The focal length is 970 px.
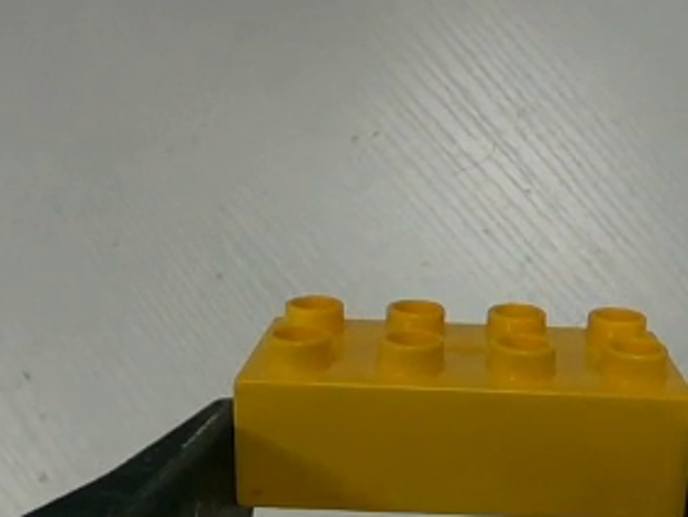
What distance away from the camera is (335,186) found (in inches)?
13.51

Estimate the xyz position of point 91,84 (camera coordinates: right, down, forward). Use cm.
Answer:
(-9.1, -6.4, 36.6)

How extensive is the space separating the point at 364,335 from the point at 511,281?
18.5cm

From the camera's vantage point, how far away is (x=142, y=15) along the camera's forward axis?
1.218 ft

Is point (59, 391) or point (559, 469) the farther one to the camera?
point (59, 391)

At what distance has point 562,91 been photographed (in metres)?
0.341

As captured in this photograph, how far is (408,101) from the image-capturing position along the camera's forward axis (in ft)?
1.142

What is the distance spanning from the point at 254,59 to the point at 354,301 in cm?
9.9

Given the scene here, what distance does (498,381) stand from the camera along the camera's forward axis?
0.430 ft

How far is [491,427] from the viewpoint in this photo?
0.422 ft

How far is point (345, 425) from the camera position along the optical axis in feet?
0.429

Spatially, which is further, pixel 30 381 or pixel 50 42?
pixel 50 42

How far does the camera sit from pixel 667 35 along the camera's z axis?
1.121 feet

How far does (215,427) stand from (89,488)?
2.6 cm

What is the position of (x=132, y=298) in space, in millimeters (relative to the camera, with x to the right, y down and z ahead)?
(-72, 14, 342)

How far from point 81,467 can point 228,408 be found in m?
0.206

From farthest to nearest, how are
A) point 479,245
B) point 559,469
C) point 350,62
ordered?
point 350,62 → point 479,245 → point 559,469

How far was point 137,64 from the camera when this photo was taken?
0.366 metres

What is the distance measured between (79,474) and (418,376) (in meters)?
0.225

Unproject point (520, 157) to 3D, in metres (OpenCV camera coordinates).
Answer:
(0.063, -0.036, 0.337)

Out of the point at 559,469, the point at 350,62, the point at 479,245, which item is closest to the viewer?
the point at 559,469

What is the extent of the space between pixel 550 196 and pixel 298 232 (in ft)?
0.291
